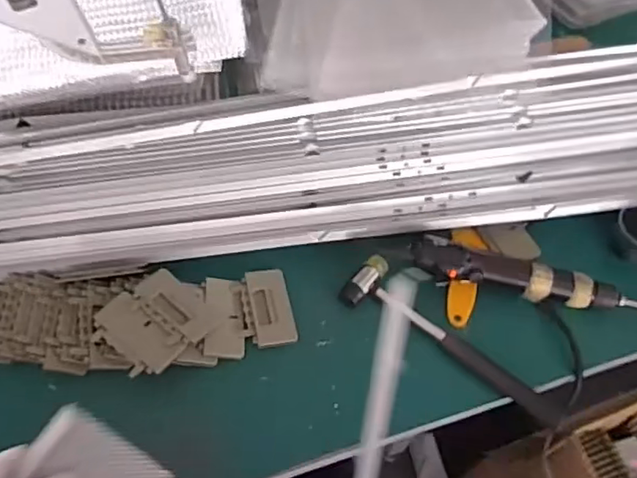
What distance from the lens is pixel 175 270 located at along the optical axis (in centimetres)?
61.0

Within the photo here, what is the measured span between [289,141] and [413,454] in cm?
81.6

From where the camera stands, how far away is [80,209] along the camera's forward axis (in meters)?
0.63

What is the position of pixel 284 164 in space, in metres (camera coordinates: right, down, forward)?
(-0.038, -0.084, 0.660)

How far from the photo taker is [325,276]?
2.056ft

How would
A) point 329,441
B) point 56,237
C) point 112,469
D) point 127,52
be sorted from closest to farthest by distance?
point 127,52 → point 112,469 → point 329,441 → point 56,237

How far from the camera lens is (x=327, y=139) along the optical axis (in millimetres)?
666

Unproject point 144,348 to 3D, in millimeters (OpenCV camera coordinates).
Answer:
(-163, 103, 544)

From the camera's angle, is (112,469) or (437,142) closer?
(112,469)

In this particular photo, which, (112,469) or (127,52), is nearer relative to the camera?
(127,52)

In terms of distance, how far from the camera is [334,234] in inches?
25.07

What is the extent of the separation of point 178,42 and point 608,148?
21.11 inches

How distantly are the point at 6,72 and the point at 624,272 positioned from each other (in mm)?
663

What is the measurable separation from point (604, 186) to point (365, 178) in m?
0.27

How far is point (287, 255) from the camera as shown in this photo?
0.63 m

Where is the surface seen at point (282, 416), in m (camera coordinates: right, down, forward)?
(-0.034, 0.169, 0.556)

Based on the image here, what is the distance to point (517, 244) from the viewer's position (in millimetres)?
662

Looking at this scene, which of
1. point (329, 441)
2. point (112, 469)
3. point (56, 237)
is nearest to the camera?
point (112, 469)

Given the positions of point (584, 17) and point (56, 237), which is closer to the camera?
point (56, 237)

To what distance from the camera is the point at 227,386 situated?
0.57 metres

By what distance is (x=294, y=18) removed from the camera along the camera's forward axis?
652mm

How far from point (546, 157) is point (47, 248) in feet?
1.88

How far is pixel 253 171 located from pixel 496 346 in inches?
12.71
